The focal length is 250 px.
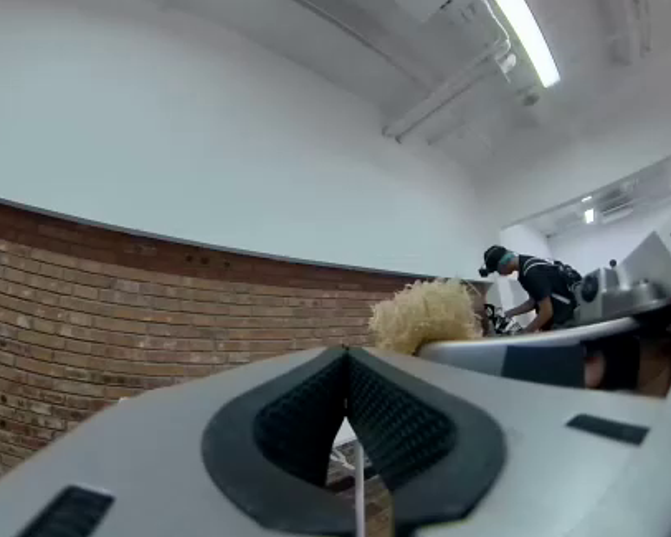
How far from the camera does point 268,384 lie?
0.078 meters

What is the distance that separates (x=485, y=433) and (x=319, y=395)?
0.059 metres

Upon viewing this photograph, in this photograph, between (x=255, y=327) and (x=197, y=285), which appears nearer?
(x=197, y=285)

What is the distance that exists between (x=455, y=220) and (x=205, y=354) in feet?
8.768

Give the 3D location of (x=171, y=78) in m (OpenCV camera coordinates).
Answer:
(-1.007, -1.088, 1.066)

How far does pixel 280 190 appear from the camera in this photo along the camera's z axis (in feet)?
4.610

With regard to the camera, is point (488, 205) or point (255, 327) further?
point (488, 205)

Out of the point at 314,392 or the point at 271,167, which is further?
the point at 271,167

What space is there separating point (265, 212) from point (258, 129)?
22.59 inches

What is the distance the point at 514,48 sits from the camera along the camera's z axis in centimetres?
132.3

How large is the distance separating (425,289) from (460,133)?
3401 mm

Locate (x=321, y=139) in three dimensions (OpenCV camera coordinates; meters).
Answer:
(-0.110, -0.953, 1.688)

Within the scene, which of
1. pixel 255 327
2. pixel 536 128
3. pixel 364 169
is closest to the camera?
pixel 255 327

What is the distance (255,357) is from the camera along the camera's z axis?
50.64 inches

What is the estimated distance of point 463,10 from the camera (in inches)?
48.36

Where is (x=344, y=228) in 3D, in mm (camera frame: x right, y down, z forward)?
(60, -262, 1638)

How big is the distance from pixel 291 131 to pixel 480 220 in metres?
2.841

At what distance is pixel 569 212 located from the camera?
8.900 feet

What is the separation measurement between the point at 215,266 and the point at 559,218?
4.318 m

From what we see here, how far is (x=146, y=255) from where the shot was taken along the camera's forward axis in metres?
1.055

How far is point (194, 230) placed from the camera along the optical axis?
1.087 metres

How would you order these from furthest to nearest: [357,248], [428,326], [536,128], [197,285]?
[536,128] → [357,248] → [197,285] → [428,326]

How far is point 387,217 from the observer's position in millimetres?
1928
